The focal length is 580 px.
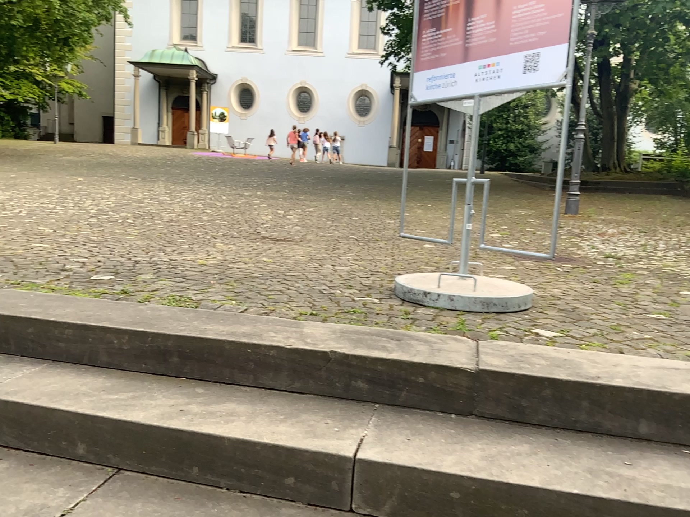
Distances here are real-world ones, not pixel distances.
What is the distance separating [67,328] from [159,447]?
68 cm

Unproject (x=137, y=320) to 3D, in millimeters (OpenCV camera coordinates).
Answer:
(-688, 210, 1962)

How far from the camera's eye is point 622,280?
11.7 ft

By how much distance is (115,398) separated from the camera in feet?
5.47

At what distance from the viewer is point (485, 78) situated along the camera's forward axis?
8.40 ft

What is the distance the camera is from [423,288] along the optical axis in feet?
8.38

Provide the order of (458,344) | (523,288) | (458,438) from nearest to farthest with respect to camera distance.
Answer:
(458,438), (458,344), (523,288)

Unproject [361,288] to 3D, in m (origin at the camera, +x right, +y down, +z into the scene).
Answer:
(0.11, 0.15, 2.96)

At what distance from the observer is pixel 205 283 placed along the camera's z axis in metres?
2.90

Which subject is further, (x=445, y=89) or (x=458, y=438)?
(x=445, y=89)

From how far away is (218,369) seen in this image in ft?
5.99

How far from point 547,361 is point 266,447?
84 cm

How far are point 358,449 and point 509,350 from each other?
621 millimetres

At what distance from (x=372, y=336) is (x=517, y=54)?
4.63 ft

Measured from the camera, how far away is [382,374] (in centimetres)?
171

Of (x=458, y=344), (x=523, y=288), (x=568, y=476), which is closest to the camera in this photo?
(x=568, y=476)

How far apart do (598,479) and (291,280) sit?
2.00 meters

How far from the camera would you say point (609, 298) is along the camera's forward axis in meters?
2.98

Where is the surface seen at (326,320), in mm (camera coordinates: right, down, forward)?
(-51, 237, 2215)

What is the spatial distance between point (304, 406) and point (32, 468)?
76cm

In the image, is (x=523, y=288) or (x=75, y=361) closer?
(x=75, y=361)

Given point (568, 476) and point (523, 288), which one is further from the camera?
point (523, 288)

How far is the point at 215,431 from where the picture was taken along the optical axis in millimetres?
1506
